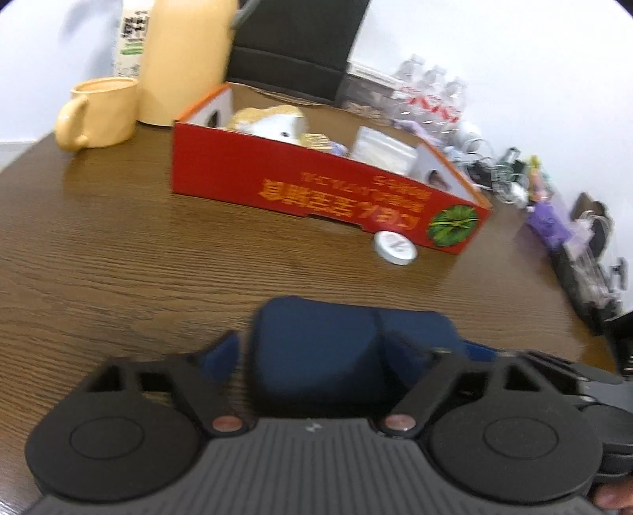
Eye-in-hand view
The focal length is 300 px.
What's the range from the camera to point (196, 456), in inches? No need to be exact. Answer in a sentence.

The camera is 2 inches from point (196, 456).

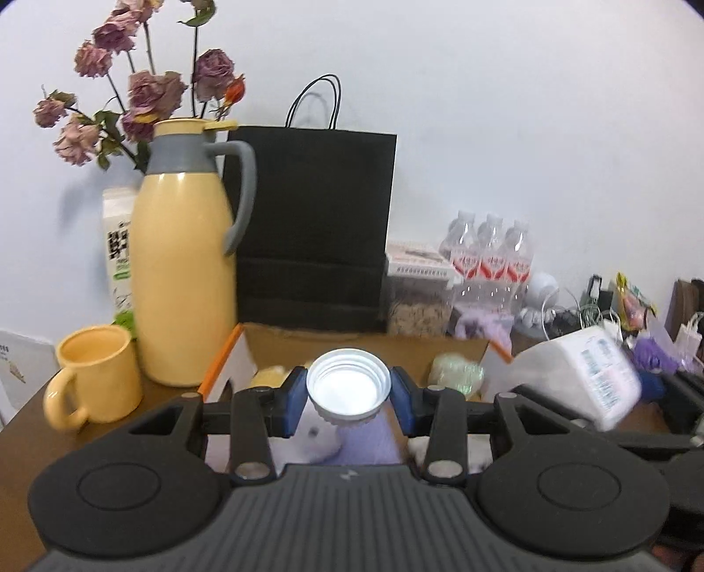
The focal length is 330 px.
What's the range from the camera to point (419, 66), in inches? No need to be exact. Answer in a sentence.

The camera is 19 inches from point (419, 66).

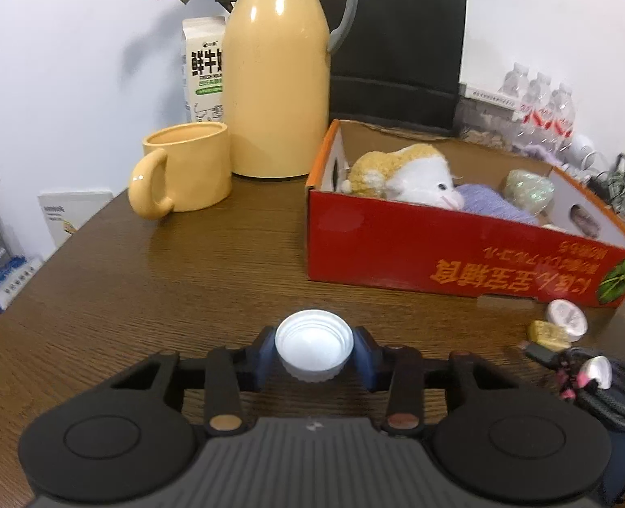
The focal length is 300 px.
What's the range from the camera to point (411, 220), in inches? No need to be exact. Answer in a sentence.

The camera is 7 inches from point (411, 220).

